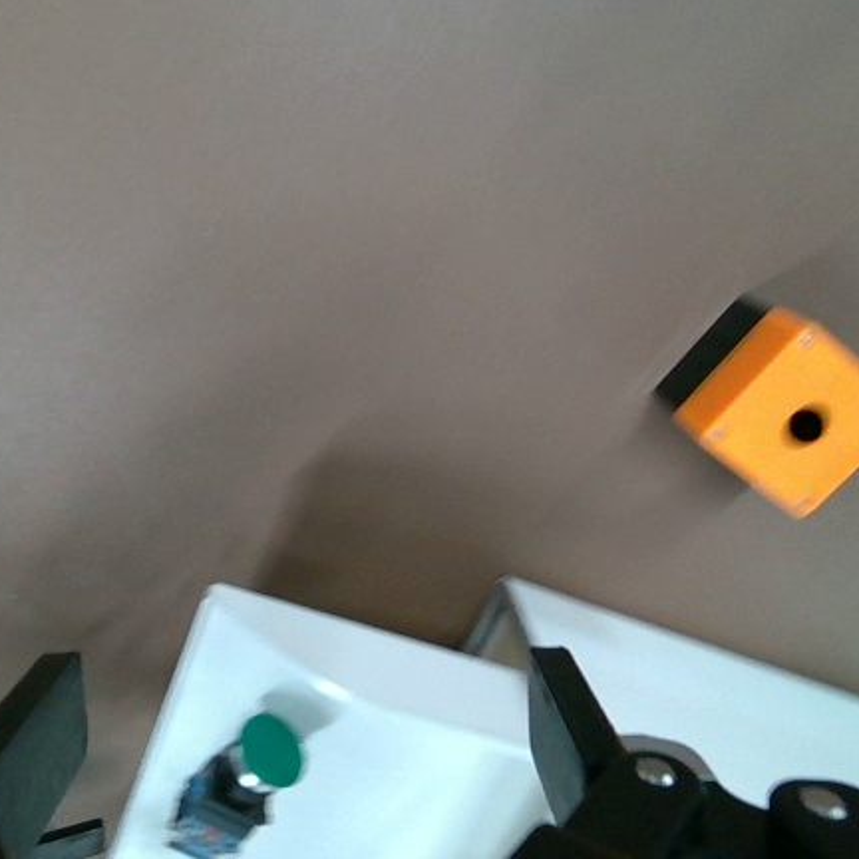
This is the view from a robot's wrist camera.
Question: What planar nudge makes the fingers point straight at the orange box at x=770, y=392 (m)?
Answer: Right: 0.210 m, up: 0.032 m

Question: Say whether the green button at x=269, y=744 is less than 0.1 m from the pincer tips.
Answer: No

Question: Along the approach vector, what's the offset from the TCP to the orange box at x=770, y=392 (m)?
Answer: 0.204 m

